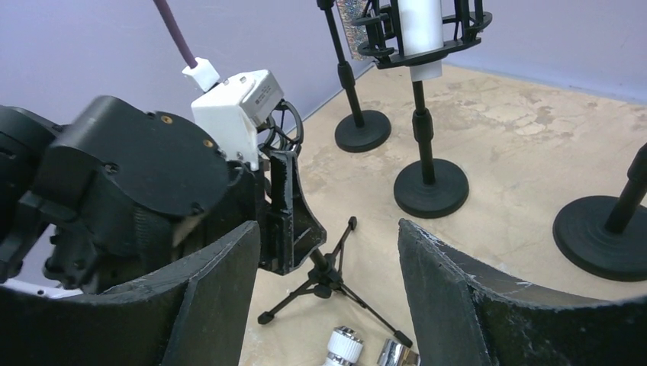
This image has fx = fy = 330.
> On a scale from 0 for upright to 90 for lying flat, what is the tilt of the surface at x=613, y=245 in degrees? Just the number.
86
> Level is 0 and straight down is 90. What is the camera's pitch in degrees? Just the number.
44
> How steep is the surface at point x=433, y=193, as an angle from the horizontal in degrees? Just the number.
5
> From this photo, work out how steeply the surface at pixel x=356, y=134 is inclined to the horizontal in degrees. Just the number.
5
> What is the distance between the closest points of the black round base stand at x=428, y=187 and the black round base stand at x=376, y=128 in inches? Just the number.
4
